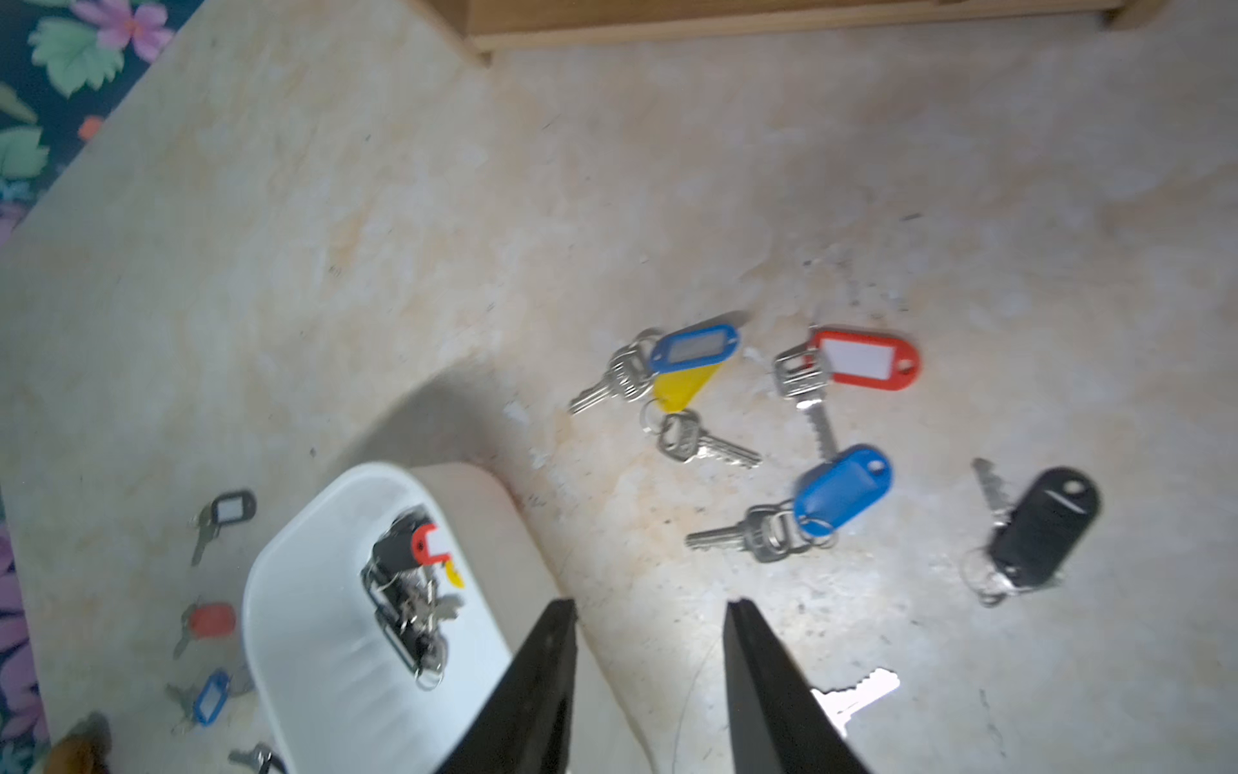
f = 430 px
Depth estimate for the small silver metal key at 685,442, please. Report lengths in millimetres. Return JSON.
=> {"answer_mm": 226}
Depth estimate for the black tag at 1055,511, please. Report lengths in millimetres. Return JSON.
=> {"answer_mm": 178}
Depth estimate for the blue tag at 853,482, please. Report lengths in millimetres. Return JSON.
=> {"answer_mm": 199}
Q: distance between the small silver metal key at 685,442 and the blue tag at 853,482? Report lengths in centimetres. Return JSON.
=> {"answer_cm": 7.9}
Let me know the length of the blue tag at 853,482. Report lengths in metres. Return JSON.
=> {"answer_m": 0.048}
